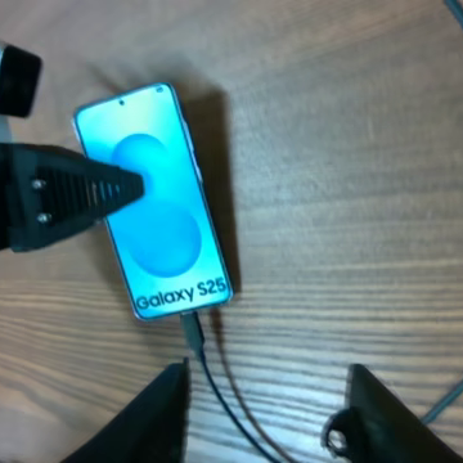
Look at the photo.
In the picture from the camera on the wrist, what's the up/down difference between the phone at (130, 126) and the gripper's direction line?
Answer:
Up 22 millimeters
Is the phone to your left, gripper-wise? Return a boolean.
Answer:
True
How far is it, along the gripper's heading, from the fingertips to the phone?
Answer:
About 195 millimeters
